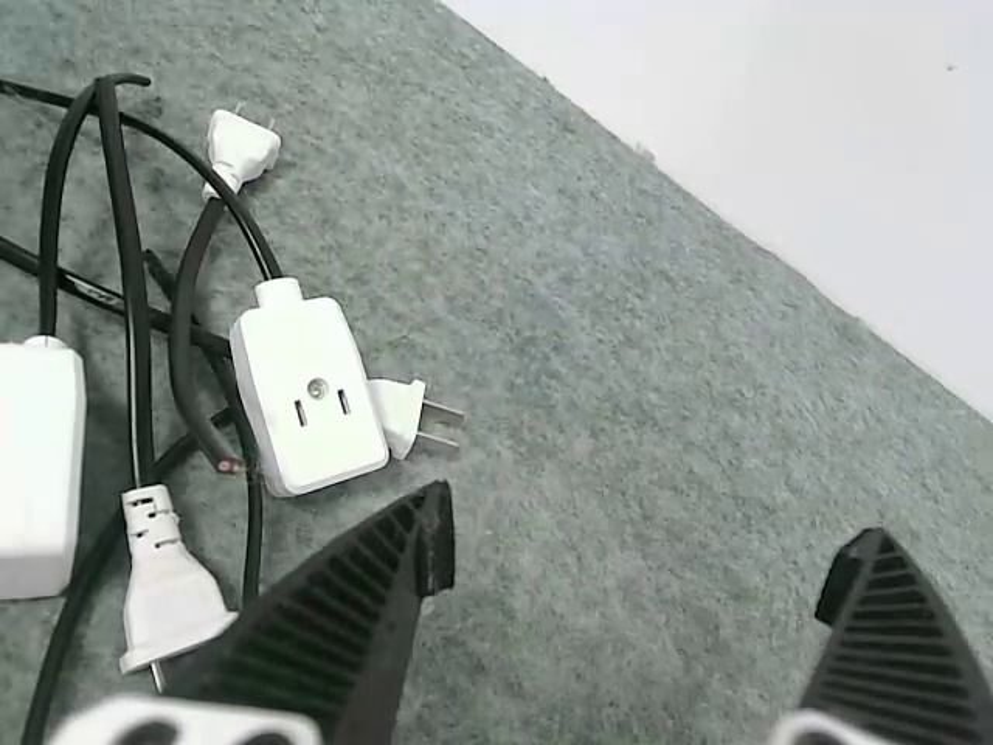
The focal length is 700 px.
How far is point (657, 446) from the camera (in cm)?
28.5
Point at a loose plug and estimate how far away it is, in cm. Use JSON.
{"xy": [163, 590], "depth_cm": 16.0}
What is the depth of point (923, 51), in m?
0.351
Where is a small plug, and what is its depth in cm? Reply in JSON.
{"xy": [407, 416], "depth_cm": 22.0}
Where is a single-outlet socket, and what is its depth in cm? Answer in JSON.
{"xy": [312, 407], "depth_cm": 19.9}
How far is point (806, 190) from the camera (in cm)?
41.4
